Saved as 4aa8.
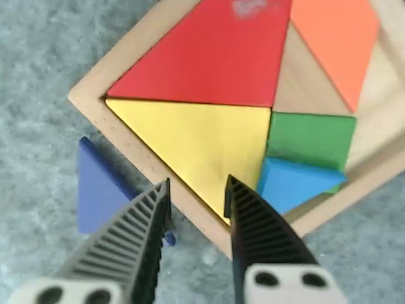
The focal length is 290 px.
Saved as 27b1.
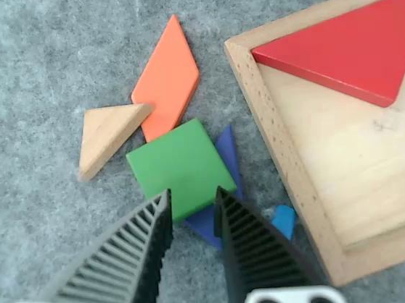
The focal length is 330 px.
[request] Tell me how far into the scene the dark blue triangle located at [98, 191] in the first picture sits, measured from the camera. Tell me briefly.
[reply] Maybe 132mm.
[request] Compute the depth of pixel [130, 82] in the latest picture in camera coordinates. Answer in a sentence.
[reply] I'd estimate 167mm.
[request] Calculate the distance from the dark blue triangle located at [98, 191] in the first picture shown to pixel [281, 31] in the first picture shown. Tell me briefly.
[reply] 103mm or so.
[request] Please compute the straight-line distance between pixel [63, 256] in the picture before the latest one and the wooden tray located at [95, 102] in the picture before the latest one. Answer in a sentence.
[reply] I get 90mm.
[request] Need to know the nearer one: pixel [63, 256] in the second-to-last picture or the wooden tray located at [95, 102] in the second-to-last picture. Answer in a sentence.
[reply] The wooden tray located at [95, 102] in the second-to-last picture is closest.
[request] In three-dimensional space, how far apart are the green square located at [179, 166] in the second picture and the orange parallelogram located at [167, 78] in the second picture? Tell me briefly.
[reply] Somewhere around 47mm.
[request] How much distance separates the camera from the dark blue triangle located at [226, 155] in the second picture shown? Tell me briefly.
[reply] Depth: 146mm.
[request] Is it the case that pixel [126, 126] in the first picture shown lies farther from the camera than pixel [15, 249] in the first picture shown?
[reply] no
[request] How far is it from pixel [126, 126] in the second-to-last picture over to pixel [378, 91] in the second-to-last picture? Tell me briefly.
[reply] Best guess: 110mm.
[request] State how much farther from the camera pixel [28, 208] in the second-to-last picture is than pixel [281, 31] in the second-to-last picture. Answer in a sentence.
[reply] I'd say 35mm.
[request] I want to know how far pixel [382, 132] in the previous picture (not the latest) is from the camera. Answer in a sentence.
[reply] I'd estimate 130mm.
